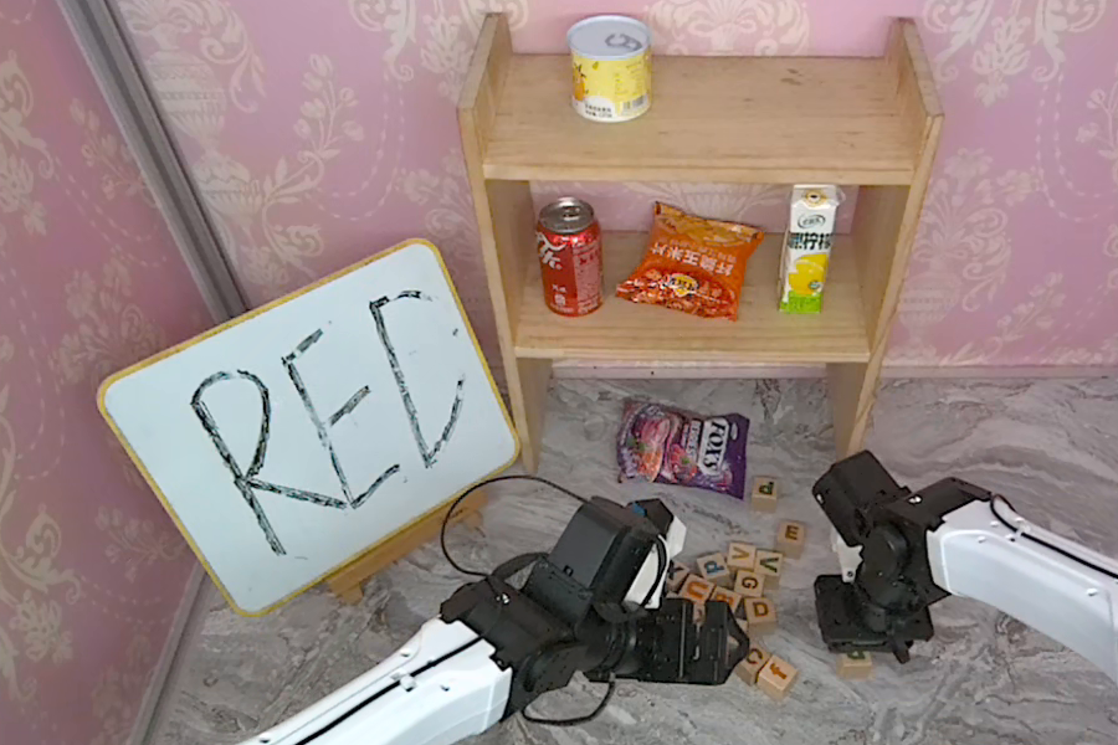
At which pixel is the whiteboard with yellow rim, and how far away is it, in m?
(299, 433), 0.915 m
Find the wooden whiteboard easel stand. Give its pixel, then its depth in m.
(349, 587), 0.976 m
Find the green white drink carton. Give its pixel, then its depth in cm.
(811, 226), 91.0 cm
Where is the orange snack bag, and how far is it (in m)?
(699, 265), 0.982 m
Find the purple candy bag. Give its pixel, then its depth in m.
(657, 443), 1.105 m
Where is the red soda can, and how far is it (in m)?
(569, 236), 0.910 m
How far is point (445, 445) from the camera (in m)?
1.017
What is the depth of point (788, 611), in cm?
100.8
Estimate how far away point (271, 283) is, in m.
1.151
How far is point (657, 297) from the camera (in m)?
0.981
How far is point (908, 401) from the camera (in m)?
1.207
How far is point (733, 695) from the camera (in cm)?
94.2
